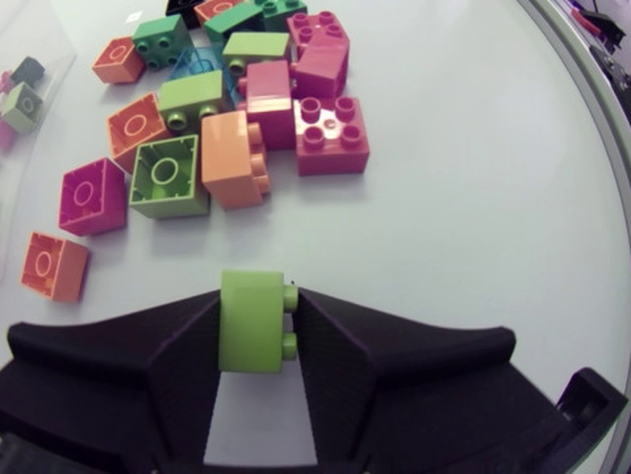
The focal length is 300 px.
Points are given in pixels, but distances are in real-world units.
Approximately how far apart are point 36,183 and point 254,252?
0.554 feet

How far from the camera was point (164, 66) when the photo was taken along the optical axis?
158 mm

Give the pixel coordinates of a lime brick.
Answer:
(253, 320)

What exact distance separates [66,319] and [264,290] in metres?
0.120

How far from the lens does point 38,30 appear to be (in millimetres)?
111

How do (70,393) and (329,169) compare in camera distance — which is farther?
(329,169)

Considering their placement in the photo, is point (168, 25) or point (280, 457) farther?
point (168, 25)

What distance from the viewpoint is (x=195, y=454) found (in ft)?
0.199

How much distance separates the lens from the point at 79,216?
116mm

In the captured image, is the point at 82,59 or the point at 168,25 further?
the point at 82,59

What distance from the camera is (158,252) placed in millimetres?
127

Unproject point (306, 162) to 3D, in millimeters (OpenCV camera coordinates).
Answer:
(-3, -32, 127)

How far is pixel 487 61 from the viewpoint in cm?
16.7

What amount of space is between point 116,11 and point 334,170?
29.5 cm

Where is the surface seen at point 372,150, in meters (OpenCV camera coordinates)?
(0.030, -0.042, 0.143)

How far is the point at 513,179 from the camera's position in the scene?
0.463 ft

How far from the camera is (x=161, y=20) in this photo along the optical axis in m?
0.134

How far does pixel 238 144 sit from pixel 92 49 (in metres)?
0.222
